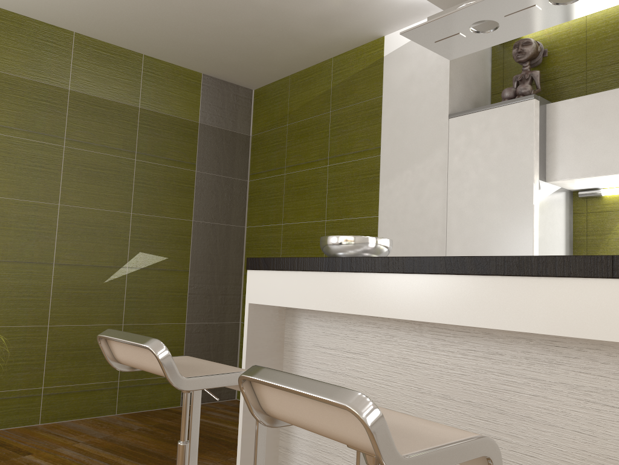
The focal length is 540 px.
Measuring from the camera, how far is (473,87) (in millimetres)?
3433

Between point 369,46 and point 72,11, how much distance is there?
2.02 m

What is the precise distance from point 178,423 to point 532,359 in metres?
2.92

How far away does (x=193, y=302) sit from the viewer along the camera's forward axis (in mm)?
4400

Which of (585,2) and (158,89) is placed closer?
(585,2)

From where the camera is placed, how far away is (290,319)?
240 centimetres

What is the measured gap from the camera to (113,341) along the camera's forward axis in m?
1.77

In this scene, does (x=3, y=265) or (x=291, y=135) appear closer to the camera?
(x=3, y=265)

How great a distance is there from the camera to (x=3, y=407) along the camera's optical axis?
11.4ft

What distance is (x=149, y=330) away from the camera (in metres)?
4.15

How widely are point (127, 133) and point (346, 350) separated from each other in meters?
2.78

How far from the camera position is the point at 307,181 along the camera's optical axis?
4.19 m

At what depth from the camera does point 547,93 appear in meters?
3.27

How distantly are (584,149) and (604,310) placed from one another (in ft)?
5.88

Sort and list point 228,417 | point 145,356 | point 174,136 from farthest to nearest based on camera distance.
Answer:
point 174,136 > point 228,417 > point 145,356

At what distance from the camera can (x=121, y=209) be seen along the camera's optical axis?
4.04 metres

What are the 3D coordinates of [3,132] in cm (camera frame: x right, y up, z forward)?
(-202, 66, 354)

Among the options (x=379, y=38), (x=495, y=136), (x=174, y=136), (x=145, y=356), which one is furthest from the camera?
(x=174, y=136)

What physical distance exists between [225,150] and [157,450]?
250cm

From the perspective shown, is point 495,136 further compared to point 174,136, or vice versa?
point 174,136

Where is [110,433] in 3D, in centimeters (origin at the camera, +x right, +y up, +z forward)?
(-130, -131, 349)

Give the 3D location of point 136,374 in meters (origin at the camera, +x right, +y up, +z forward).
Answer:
(-1.31, -1.08, 4.07)

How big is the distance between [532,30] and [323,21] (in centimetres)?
187
